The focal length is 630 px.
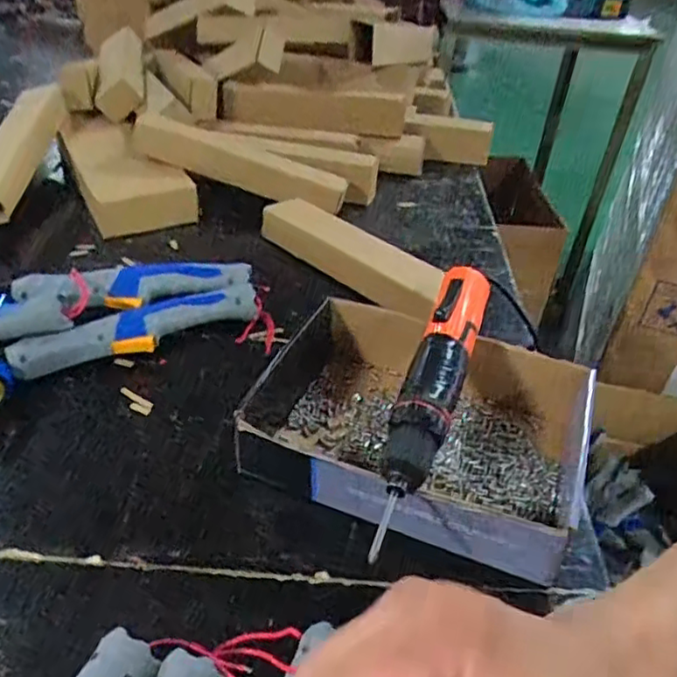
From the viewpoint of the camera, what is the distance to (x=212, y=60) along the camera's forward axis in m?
1.145

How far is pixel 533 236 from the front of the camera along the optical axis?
1.480m

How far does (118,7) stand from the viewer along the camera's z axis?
50.96 inches

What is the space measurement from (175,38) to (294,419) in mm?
943

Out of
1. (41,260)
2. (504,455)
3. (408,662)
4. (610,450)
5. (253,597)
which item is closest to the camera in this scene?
(408,662)

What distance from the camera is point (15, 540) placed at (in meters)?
0.440

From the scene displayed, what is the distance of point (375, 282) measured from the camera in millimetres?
664

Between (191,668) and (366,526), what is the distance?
0.174m

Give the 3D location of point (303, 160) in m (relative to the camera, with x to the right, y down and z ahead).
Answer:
(-0.048, -0.246, 0.874)

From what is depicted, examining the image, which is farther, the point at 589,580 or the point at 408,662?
the point at 589,580

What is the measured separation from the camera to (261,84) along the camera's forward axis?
40.11 inches

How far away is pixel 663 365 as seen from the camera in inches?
54.42

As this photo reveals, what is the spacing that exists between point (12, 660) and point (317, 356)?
1.026 ft

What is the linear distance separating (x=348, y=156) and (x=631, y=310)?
0.769m

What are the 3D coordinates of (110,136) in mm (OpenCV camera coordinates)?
(-305, -271, 847)

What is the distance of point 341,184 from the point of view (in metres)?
0.858

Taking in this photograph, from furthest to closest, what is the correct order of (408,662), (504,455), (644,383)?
(644,383) > (504,455) > (408,662)

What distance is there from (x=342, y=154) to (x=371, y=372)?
41.3cm

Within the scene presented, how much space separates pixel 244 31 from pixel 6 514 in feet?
2.786

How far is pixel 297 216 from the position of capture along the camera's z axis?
727 mm

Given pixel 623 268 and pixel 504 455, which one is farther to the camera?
pixel 623 268

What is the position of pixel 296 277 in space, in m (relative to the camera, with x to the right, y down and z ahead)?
(-0.048, -0.071, 0.735)
